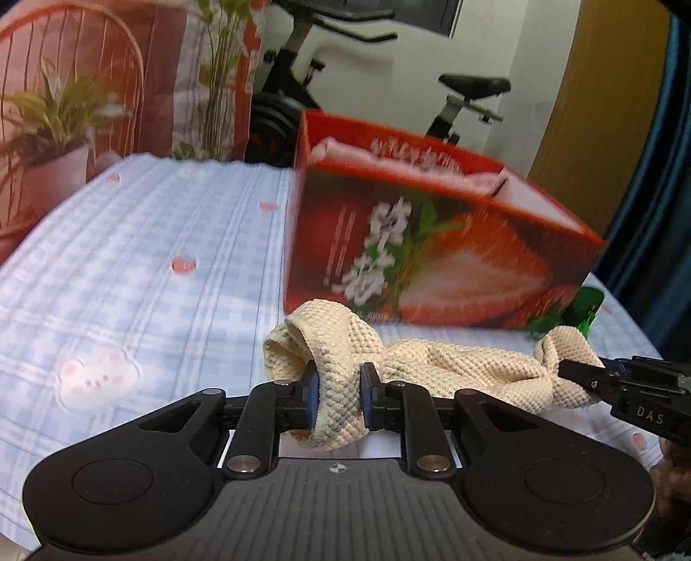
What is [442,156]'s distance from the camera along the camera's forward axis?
403mm

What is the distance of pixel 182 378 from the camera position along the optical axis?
19.3 cm

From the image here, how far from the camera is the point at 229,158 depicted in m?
0.91

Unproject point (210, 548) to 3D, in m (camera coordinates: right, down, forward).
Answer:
(-0.020, 0.040, 0.036)

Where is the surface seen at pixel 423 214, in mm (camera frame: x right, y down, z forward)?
(58, -53, 212)

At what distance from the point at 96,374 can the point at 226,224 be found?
0.757 feet

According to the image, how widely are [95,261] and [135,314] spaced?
97 mm

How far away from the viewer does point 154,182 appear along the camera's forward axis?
1.351 feet

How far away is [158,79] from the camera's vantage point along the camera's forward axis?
47.6 cm

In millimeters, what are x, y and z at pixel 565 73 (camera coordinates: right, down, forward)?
(600, -579, 538)

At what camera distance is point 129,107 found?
437 mm

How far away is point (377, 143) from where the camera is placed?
38.7 centimetres

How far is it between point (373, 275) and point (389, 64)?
1259mm

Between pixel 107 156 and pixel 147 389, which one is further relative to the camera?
pixel 107 156

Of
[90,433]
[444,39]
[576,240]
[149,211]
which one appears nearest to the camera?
[90,433]

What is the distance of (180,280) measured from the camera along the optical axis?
26.5 centimetres

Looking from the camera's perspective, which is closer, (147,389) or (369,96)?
(147,389)

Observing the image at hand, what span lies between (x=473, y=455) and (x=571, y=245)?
0.26 metres

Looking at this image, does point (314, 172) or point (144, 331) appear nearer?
point (314, 172)

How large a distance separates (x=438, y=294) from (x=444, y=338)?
0.149 ft

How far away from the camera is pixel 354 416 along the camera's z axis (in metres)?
0.13

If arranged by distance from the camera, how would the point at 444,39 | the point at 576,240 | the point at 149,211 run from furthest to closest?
the point at 444,39 > the point at 149,211 > the point at 576,240

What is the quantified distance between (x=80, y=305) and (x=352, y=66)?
1.33 m
